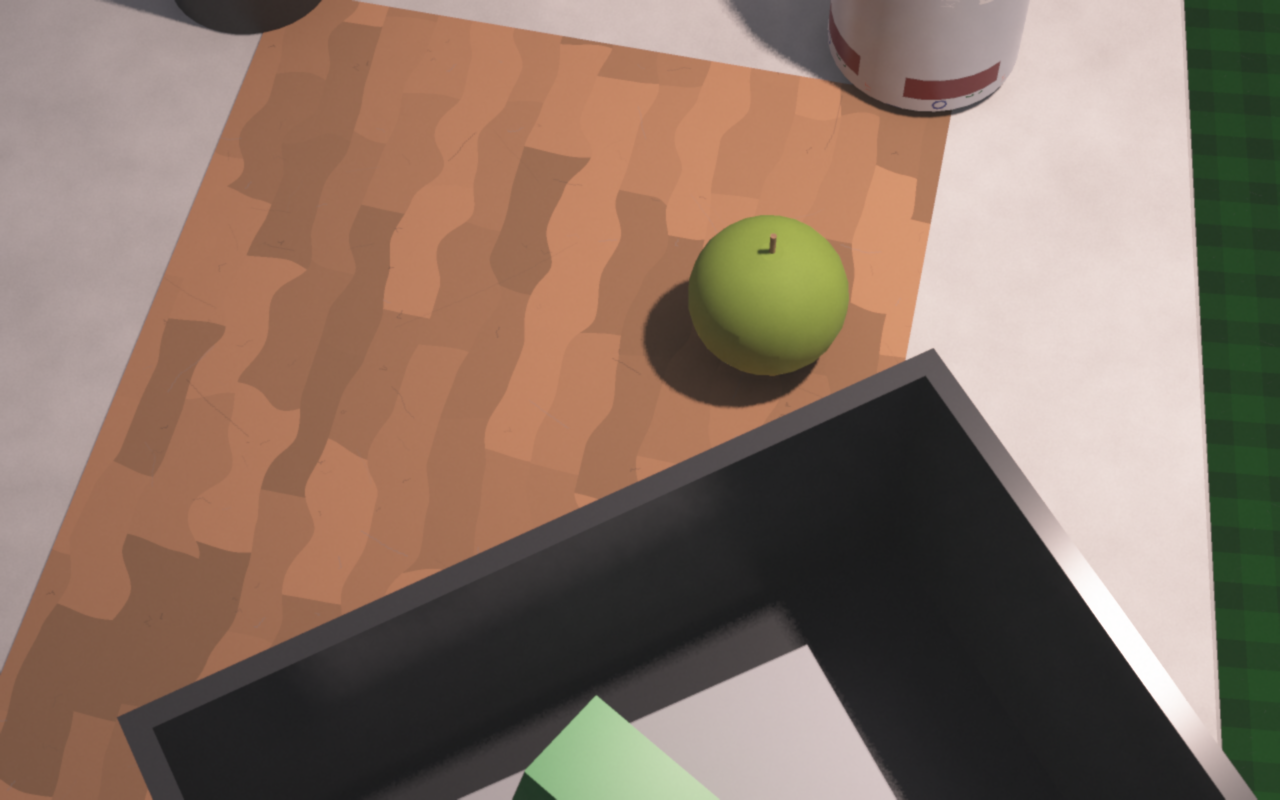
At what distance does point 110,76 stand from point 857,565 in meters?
0.405

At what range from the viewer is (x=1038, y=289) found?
36.94 inches

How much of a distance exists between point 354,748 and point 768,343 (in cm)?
22.7

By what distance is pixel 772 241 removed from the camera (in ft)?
2.842

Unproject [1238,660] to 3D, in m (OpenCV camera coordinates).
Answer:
(0.447, 0.195, 1.675)

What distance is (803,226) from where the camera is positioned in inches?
34.97

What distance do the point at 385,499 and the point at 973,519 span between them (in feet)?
0.780

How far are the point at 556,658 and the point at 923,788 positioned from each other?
0.142m

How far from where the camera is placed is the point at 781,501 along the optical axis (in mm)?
793

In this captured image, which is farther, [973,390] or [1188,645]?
[973,390]

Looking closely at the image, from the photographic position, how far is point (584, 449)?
89.4 cm

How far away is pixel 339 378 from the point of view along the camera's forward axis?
35.91 inches

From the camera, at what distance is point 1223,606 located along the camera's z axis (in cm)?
169.9

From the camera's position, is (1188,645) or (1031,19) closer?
(1188,645)

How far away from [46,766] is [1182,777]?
405 mm

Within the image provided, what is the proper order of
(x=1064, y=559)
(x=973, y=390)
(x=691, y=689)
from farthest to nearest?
(x=973, y=390) > (x=691, y=689) > (x=1064, y=559)

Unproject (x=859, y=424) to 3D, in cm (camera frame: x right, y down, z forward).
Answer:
(7.6, 0.8, 77.6)

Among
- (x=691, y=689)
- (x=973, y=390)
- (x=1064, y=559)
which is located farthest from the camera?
(x=973, y=390)

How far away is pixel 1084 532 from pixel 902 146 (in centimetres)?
20.1

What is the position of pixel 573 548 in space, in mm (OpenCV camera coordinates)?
(-22, 49, 743)

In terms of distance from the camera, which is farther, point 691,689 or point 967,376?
point 967,376

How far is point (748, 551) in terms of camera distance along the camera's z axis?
0.813 m

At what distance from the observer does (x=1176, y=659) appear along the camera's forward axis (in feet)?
2.778
